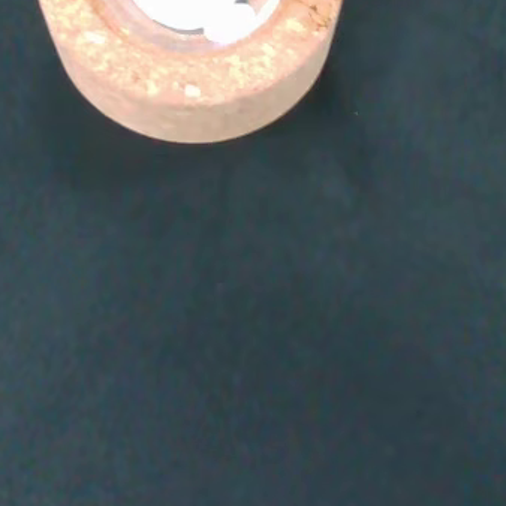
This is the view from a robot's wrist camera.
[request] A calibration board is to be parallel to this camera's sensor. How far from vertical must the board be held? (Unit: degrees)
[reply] 76
